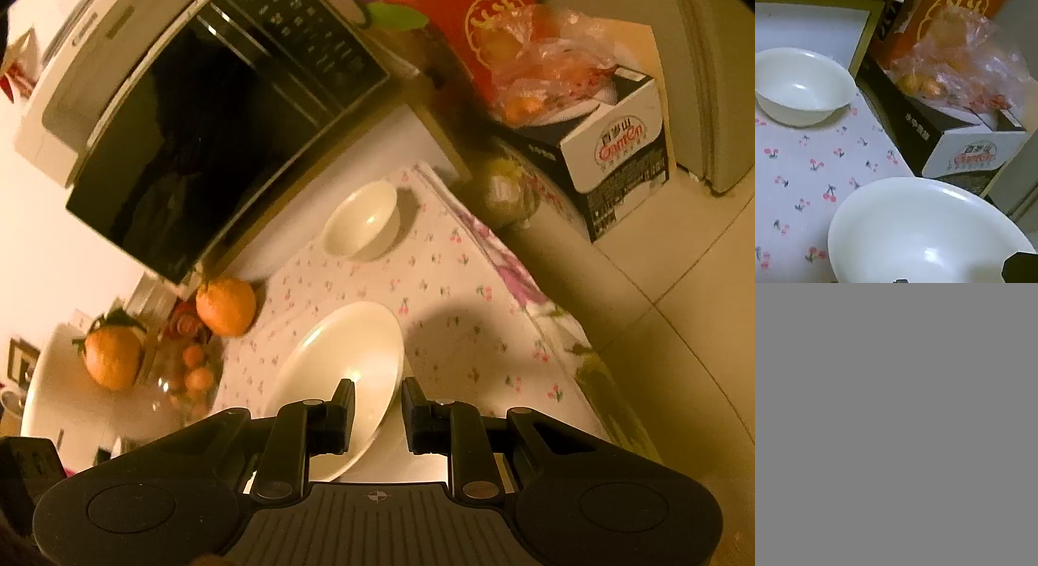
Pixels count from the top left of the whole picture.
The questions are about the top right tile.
[request] Please tell me the depth of the small white bowl at x=802, y=92 as seen from the camera. Round it. Tell me briefly.
[reply] I'd say 16 inches.
[request] How far away does the wide white bowl at x=932, y=249 sit from the point where this was shot? Round it. Tell me briefly.
[reply] Maybe 8 inches.
[request] Tell me the distance from the viewpoint to the point at x=863, y=170. Round it. Tell me briefly.
[reply] Close to 14 inches.
